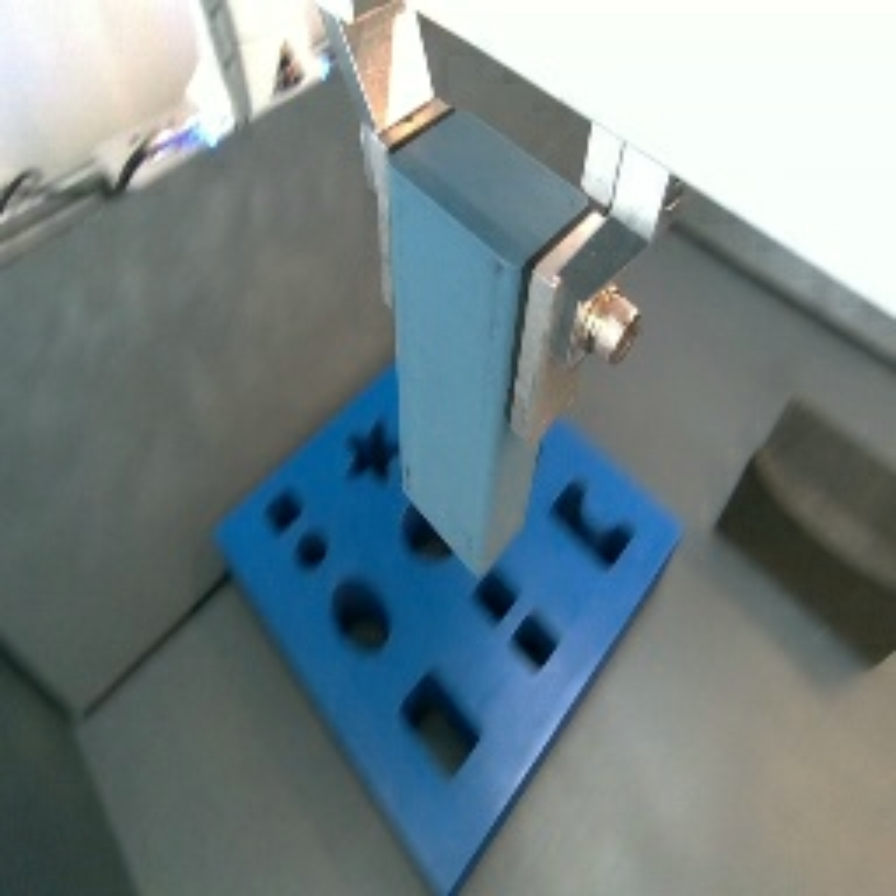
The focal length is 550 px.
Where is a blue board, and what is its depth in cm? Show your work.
Pixel: (442, 687)
Edge pixels: (285, 463), (566, 715)
Size in pixels = sqrt((566 - 285)**2 + (715 - 463)**2) = 377 px
True size ~ 23.0 cm
Depth = focal length * true size / size in pixels = 550 * 23.0 / 377 = 33.6 cm
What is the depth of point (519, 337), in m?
0.128
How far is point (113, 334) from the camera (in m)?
0.367
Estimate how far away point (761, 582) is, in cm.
40.0
